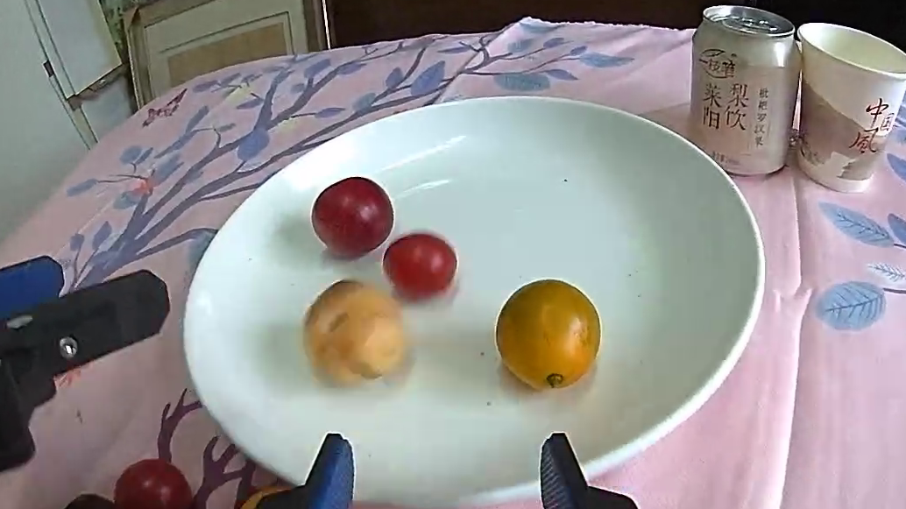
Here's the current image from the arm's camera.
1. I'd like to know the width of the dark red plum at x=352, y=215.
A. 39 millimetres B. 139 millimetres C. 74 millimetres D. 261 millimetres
A
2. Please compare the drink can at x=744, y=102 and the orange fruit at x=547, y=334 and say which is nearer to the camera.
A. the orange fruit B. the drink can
A
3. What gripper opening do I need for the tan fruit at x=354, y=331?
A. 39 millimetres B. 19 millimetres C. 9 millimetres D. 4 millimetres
A
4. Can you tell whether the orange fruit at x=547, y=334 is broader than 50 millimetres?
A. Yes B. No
B
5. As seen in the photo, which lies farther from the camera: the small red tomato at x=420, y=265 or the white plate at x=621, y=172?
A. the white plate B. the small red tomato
A
